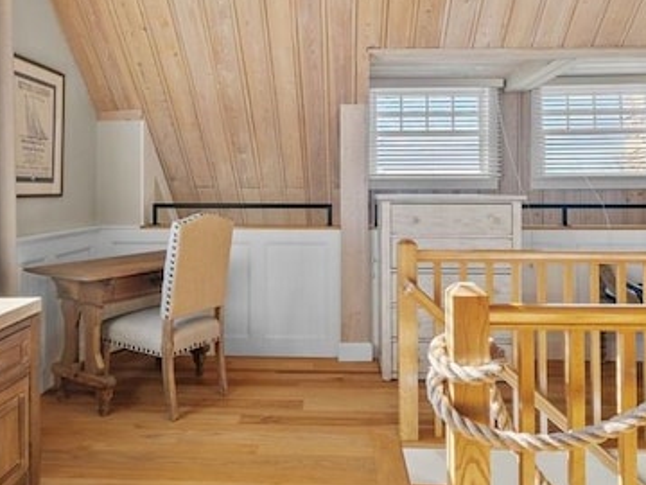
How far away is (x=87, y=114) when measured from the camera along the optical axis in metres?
3.20

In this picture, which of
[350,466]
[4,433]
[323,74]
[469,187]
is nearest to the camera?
[4,433]

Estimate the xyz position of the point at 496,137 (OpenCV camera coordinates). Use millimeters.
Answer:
(1388, -857, 3971)

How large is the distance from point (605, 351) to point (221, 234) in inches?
98.4

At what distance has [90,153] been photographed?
10.8 ft

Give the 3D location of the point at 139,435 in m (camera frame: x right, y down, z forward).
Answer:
(-0.84, 0.87, 2.35)

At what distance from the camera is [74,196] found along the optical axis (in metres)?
3.12

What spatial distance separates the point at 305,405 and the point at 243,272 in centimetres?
103

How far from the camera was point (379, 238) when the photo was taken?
305 cm

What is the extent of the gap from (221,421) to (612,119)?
146 inches

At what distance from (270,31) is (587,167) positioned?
280cm

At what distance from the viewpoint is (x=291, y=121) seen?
129 inches

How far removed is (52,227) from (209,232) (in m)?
1.04

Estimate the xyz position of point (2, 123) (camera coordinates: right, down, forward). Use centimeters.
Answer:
(-140, -53, 213)

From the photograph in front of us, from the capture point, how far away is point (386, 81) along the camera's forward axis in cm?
393

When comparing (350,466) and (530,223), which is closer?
(350,466)

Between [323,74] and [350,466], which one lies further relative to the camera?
[323,74]

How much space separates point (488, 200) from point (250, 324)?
5.62ft

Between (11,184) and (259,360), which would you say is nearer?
(11,184)

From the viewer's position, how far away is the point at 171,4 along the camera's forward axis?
8.77ft

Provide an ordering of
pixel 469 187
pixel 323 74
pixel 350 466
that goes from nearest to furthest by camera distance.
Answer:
pixel 350 466, pixel 323 74, pixel 469 187

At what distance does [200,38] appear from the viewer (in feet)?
9.30

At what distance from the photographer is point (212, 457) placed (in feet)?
7.18
